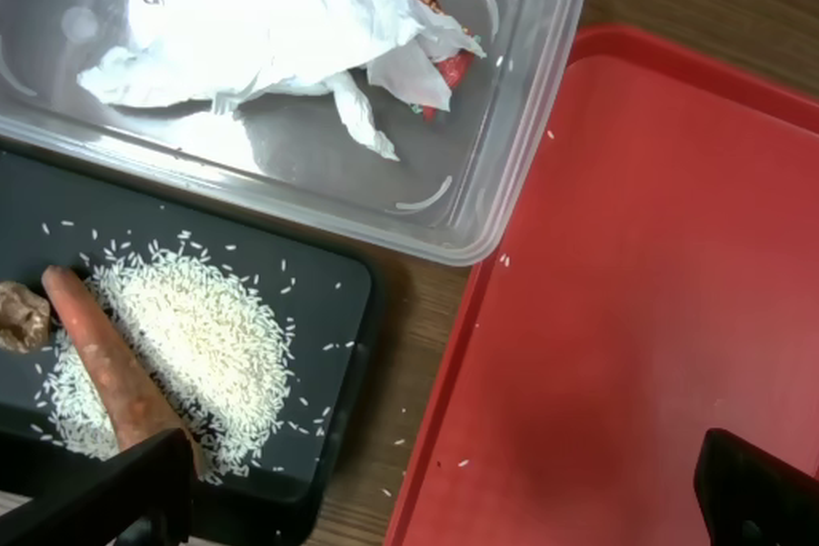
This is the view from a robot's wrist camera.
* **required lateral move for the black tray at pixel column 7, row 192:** left
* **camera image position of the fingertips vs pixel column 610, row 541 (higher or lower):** higher
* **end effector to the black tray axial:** 219 millimeters
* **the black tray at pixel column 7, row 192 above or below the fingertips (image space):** above
